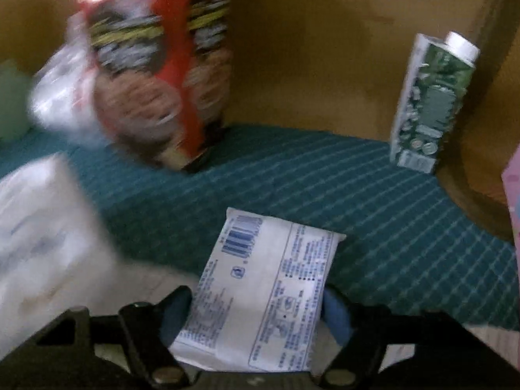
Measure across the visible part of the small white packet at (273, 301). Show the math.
Actual size ~ 5.8 cm
Endpoints: (199, 281), (320, 314)
Size in the image = sqrt((320 - 199)**2 + (314 - 281)**2) = 125 px
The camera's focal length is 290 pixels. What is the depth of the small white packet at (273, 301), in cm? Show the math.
Distance from the camera = focal length * actual size / size in the image = 290 * 5.8 / 125 = 13.5 cm
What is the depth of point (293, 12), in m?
0.201
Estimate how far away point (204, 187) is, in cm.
20.5
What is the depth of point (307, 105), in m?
0.271
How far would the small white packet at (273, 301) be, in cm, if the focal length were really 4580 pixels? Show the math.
Distance from the camera = focal length * actual size / size in the image = 4580 * 5.8 / 125 = 212.5 cm
